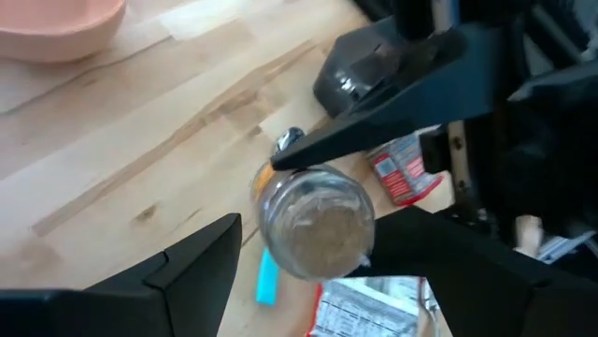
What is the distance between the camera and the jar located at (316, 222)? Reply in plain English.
The jar located at (316, 222) is at a depth of 0.091 metres.

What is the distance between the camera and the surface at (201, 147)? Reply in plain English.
The surface at (201, 147) is at a depth of 0.320 metres.

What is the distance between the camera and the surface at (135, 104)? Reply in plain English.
The surface at (135, 104) is at a depth of 0.307 metres.

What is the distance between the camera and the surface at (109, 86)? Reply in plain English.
The surface at (109, 86) is at a depth of 0.302 metres.

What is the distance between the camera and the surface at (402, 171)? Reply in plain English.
The surface at (402, 171) is at a depth of 0.374 metres.

